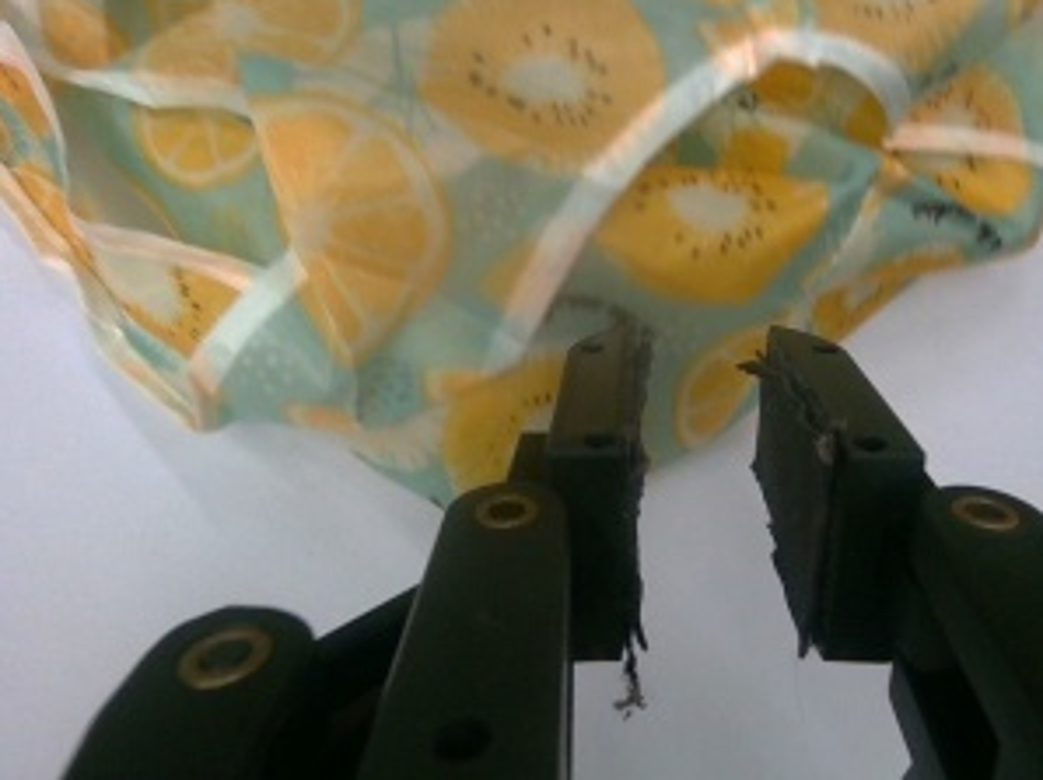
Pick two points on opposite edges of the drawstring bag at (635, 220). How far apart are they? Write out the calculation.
True size ≈ 25.2 cm
Edge pixels: (19, 220), (1041, 220)
Apparent size = 1041 - 19 = 1022 px
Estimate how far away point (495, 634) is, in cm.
5.7
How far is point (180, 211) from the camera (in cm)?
16.6
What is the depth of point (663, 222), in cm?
15.4
